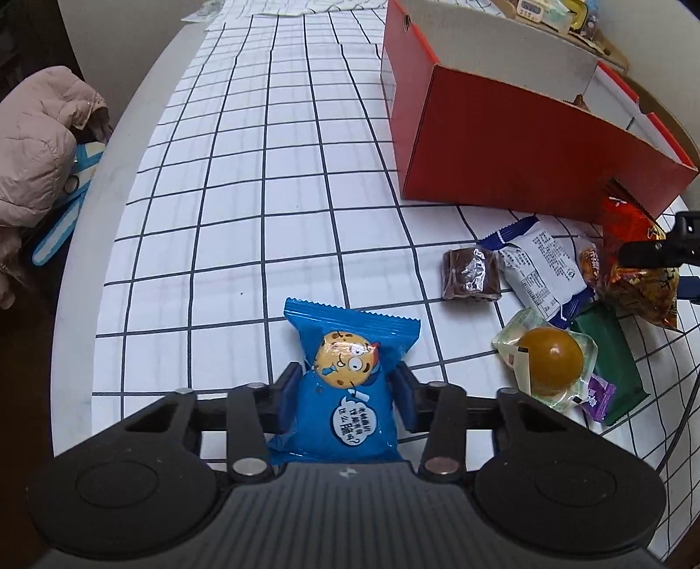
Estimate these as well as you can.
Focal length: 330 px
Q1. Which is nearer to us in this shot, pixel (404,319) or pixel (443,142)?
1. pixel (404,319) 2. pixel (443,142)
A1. 1

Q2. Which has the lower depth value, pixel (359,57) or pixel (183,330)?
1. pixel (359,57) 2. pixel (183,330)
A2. 2

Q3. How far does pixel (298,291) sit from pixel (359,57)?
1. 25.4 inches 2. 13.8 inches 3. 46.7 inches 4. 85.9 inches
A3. 2

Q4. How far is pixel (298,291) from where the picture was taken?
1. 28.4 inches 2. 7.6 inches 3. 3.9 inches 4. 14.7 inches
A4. 2

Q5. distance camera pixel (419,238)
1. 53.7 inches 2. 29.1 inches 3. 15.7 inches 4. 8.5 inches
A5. 4

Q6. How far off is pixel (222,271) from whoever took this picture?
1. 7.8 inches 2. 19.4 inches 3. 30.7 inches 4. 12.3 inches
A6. 1

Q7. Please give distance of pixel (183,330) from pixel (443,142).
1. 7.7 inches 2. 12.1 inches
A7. 1

